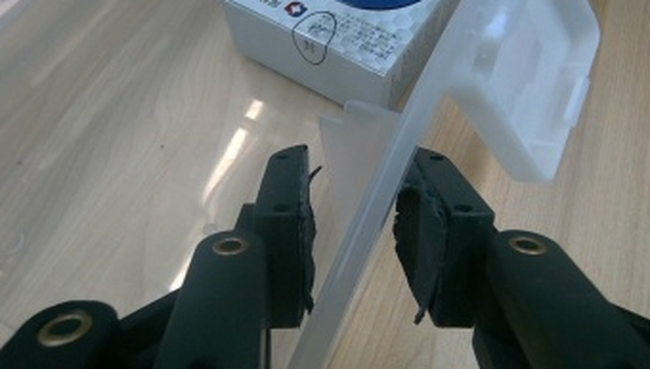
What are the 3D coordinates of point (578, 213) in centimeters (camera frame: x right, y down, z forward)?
(10.9, 1.2, 17.6)

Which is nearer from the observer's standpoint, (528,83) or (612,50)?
(528,83)

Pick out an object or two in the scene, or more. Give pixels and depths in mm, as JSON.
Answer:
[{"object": "white-and-blue carton", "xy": [354, 12], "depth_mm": 183}, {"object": "white latch", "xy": [536, 79], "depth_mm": 130}]

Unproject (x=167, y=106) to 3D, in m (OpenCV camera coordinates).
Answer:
(-0.080, -0.040, 0.213)

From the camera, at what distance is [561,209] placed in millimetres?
178

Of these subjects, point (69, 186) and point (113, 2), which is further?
point (113, 2)

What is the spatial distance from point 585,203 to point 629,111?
5.7cm

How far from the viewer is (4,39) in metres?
0.242

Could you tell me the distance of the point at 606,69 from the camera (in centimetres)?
20.8

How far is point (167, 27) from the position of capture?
0.236 metres

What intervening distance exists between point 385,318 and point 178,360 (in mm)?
121

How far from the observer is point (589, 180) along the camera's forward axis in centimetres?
18.2

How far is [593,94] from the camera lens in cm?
20.2

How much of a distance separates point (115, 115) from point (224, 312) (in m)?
0.185

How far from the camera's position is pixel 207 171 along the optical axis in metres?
0.195

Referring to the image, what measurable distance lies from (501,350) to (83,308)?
70 mm

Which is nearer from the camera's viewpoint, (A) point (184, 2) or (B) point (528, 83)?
(B) point (528, 83)

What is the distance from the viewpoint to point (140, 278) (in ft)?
0.574
